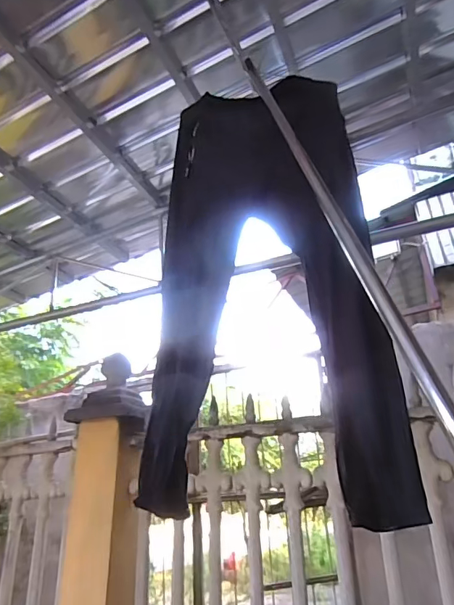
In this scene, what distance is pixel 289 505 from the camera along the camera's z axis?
6.061 feet

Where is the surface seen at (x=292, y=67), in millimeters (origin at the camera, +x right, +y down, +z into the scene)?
(274, -979, 1895)

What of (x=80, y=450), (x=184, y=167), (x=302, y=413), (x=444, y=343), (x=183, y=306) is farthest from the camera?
(x=444, y=343)

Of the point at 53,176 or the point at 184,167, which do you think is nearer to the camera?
the point at 184,167

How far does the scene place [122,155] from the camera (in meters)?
2.123

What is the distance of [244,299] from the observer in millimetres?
2976

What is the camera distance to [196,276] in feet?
3.075

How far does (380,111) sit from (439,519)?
1.814m

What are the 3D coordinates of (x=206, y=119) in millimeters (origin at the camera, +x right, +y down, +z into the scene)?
(-52, -456, 1129)

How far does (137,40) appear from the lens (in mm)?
1637

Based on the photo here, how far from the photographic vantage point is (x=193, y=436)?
2090mm

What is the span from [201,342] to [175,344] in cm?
5.3

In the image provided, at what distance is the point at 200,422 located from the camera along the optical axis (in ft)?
7.111

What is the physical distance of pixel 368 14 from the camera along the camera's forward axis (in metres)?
2.114

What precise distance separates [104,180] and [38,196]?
0.425 metres

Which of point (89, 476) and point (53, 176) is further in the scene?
point (53, 176)

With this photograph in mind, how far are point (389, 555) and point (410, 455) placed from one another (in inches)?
48.35

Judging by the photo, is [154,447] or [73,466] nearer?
[154,447]

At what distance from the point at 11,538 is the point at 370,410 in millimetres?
2298

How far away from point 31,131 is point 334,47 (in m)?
1.637

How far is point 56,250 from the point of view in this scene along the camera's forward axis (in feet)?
8.587

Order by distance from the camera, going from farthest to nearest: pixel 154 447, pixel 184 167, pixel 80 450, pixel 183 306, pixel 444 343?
1. pixel 444 343
2. pixel 80 450
3. pixel 184 167
4. pixel 183 306
5. pixel 154 447

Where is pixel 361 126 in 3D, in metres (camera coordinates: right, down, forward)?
(0.686, -0.898, 2.318)
